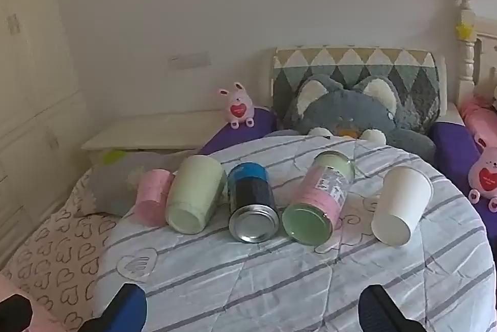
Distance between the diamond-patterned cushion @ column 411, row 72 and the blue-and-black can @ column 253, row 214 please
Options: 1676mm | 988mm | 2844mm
988mm

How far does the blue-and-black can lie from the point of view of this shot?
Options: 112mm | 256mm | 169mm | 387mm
387mm

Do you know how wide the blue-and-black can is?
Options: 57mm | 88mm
57mm

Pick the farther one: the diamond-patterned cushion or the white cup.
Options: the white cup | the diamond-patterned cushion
the diamond-patterned cushion

